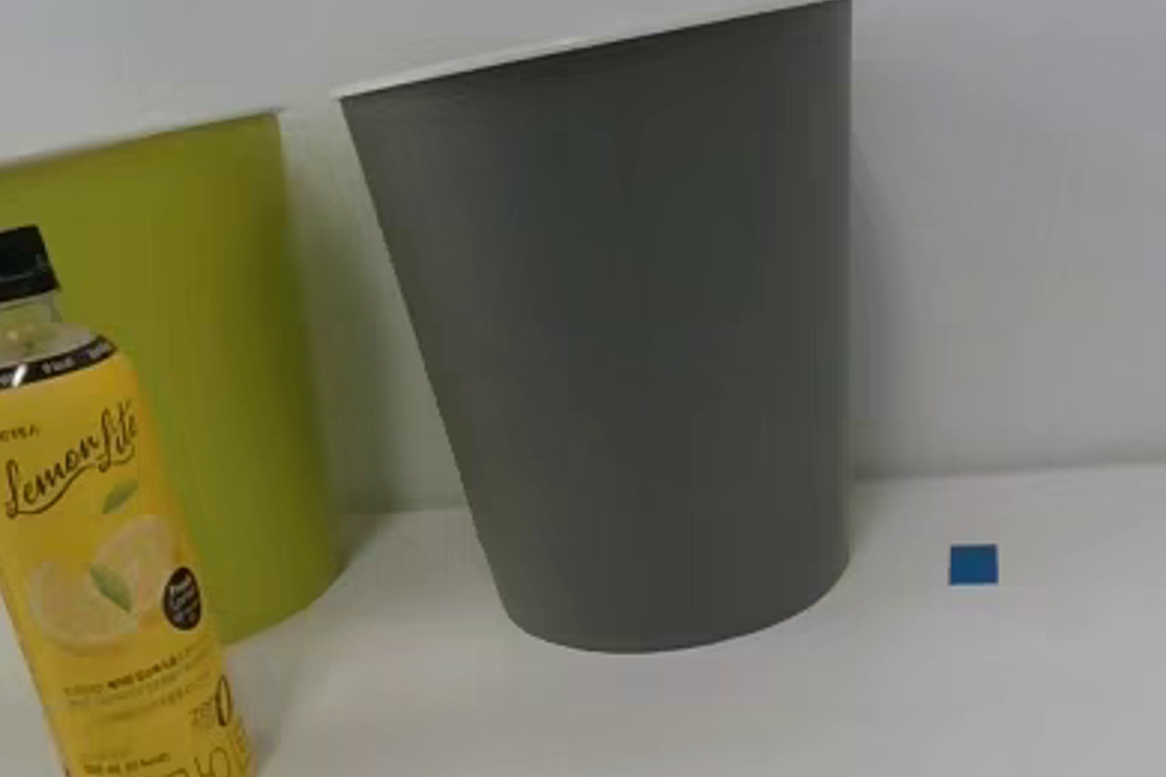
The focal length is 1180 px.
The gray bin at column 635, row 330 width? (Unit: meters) About 0.169 m, judging by the image.
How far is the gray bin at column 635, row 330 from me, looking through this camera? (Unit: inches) About 16.4 in.
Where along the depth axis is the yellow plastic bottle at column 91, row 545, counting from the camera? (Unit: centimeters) It's 36.7 cm away.
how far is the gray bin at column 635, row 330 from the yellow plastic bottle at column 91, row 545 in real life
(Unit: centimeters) The distance is about 19.7 cm.
